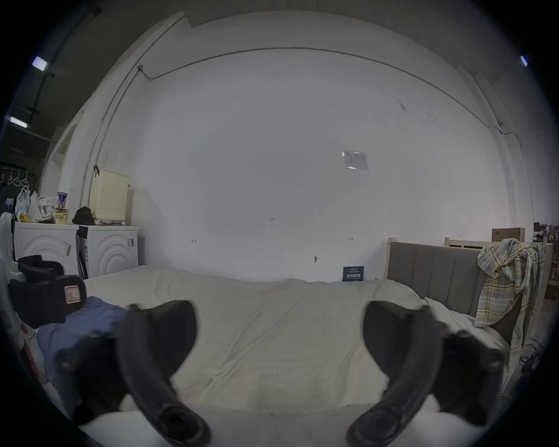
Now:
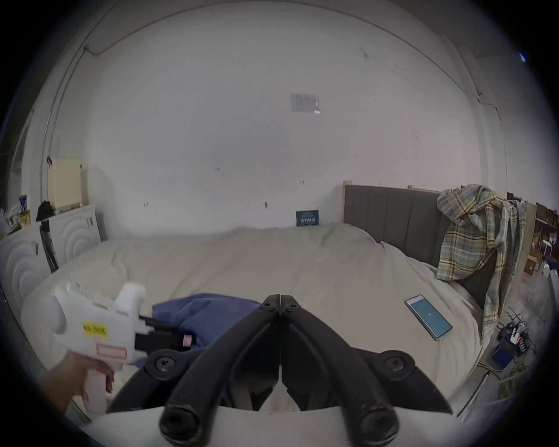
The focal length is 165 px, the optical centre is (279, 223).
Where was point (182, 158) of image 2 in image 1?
[237, 204]
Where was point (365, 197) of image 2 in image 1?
[411, 255]
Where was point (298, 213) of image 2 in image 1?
[345, 268]
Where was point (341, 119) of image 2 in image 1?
[387, 176]
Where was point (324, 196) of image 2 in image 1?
[370, 252]
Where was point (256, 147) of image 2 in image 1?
[310, 202]
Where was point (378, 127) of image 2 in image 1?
[418, 181]
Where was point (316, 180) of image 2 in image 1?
[363, 237]
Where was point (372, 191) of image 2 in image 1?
[418, 249]
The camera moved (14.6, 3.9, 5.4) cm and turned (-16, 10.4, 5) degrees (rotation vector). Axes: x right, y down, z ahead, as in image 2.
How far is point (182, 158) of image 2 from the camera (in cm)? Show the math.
Match in image 1: (237, 204)
Lens distortion: too large to triangulate
Estimated depth ≈ 102.2 cm
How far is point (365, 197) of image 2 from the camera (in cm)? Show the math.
Match in image 1: (411, 255)
Lens distortion: too large to triangulate
Estimated depth ≈ 87.1 cm
